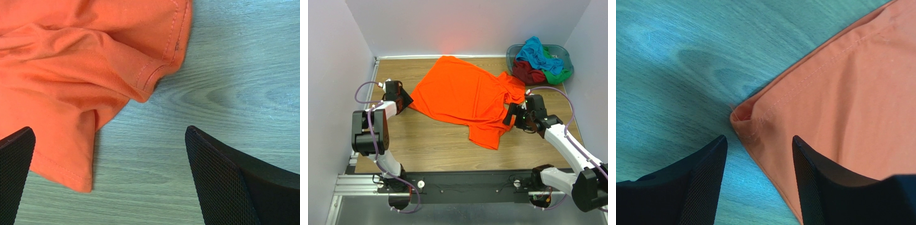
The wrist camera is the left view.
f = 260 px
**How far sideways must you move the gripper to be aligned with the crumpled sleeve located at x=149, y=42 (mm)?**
right 30mm

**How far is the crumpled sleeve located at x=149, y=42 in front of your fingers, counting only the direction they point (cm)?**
8.6cm

